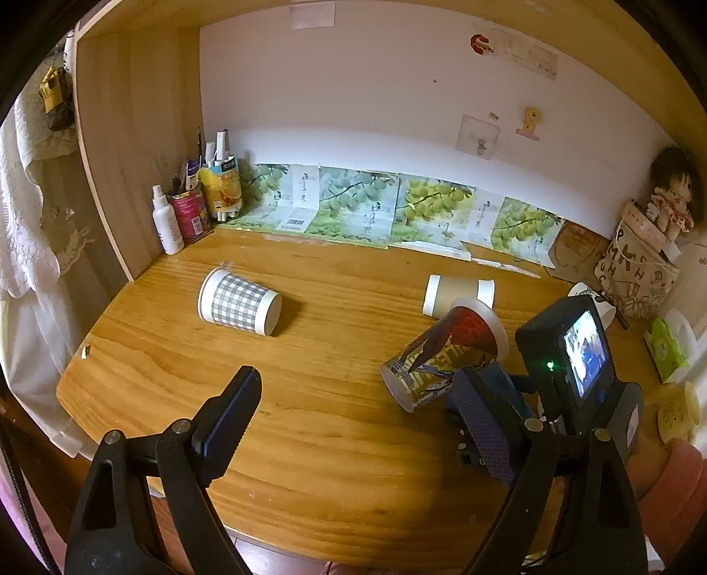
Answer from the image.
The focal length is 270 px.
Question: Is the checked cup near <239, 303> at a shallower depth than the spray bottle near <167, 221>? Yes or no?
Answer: Yes.

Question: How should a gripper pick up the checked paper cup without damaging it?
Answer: Grip it gently around its sides, using only light force so the thin wall doesn't crumple.

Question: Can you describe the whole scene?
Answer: A wooden tabletop stands against a pale wall, with cups tipped over on it and a strip of leafy green printed sheets along the back. Stationery holders and a white bottle sit at the left, while a doll, a patterned container and a green tissue pack are at the right. Black gripper parts and a device with a small lit screen fill the foreground, and part of a person's arm shows at the right edge.

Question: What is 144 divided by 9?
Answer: 16

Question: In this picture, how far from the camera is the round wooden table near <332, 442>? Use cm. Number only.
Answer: 23.2

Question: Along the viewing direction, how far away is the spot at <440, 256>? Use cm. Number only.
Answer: 46.0

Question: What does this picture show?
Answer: A wide-angle view of a wooden tabletop with several cups lying on their sides, seen past black gripper fingers.

